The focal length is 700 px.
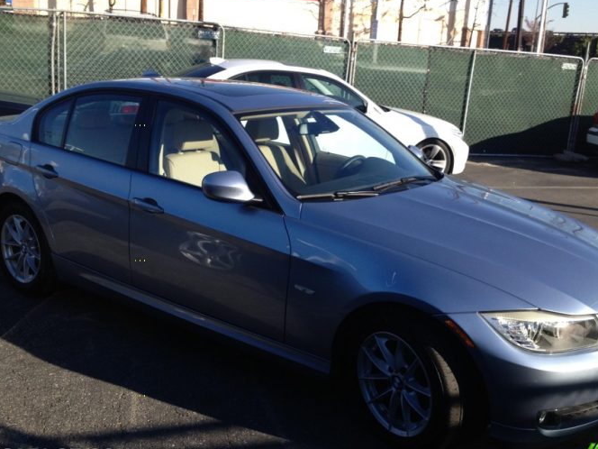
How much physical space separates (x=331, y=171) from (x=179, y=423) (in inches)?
64.6

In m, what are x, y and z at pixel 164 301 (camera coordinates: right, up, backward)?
(-0.79, -0.45, -4.18)

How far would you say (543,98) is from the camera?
1353cm

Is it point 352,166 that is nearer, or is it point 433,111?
point 352,166

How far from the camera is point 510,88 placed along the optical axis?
13.3 m

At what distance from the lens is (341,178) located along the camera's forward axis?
4.09 m

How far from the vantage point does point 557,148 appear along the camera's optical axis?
45.5ft

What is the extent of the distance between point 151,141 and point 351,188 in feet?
4.16

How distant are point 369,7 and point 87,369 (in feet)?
168

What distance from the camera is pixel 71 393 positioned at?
12.5 feet

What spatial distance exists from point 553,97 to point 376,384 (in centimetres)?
1160

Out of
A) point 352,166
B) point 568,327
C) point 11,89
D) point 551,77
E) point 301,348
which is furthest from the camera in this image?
point 551,77

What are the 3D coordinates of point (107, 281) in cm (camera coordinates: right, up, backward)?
(-121, -36, -450)

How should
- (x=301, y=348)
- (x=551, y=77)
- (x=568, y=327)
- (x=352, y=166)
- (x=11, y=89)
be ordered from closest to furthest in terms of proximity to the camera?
(x=568, y=327)
(x=301, y=348)
(x=352, y=166)
(x=11, y=89)
(x=551, y=77)

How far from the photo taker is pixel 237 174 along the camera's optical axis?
3.72m

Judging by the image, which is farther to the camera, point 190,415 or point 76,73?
point 76,73

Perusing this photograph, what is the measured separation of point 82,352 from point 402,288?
7.12 feet

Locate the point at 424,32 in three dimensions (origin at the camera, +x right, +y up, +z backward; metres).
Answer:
(10.08, 15.42, -56.04)

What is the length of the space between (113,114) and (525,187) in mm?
7492

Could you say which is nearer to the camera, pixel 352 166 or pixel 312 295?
pixel 312 295

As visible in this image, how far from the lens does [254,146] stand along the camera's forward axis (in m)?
3.91

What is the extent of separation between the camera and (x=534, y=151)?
13.8 meters

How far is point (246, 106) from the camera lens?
4.18 meters
